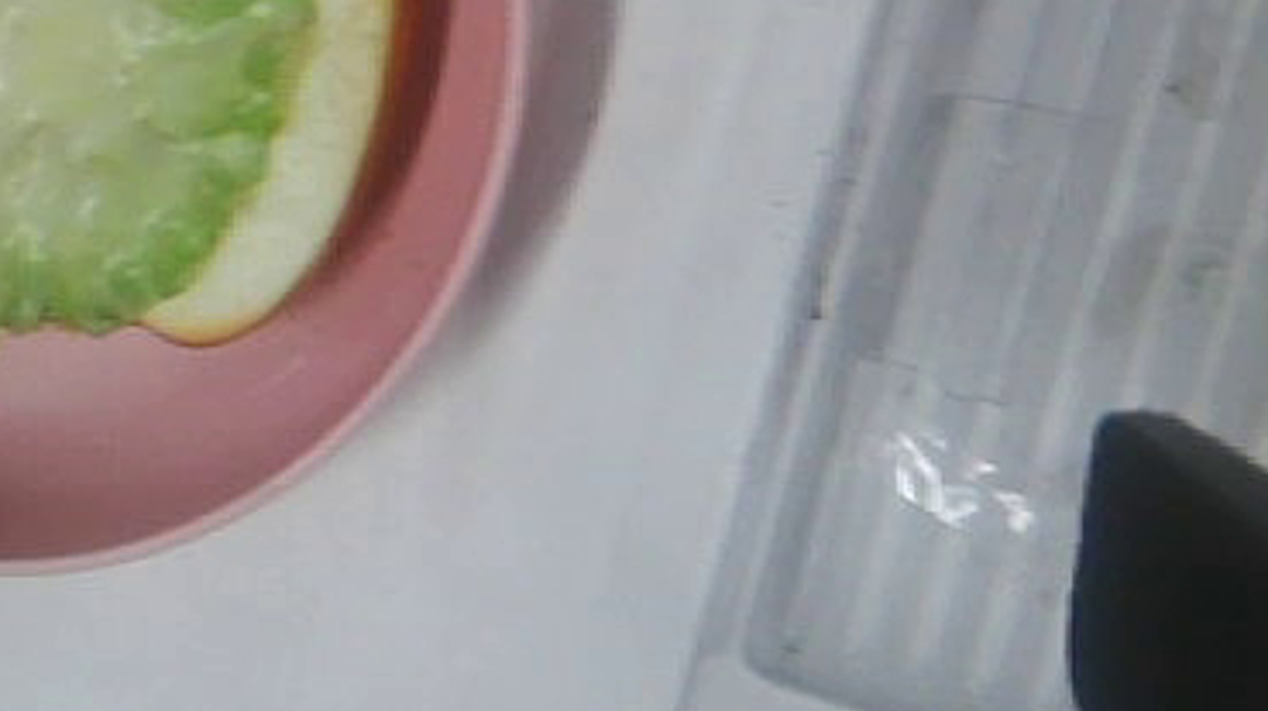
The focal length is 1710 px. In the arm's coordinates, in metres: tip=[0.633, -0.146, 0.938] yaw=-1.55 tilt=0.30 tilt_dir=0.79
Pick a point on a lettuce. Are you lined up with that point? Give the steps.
Lettuce: at (1, 29)
Going straight down, the gripper lands at: (687, 129)
Error right in the image ~ -0.125 m
Error up in the image ~ 0.018 m
Image right, in the arm's axes = (cos(yaw), sin(yaw)) = (cos(-1.55), sin(-1.55)) = (0.021, -1.000)
Image up, in the arm's axes = (-sin(yaw), cos(yaw)) = (1.000, 0.021)
Move = error right * image right + error up * image up = -0.125 * (0.021, -1.000) + 0.018 * (1.000, 0.021) = (0.015, 0.125) m
Goal = tip + move = (0.633, -0.146) + (0.015, 0.125) = (0.648, -0.021) m
Distance to move = sqrt(0.015**2 + 0.125**2) = 0.126 m
Lined up (within 0.02 m)? 0.126 >= 0.02, so no
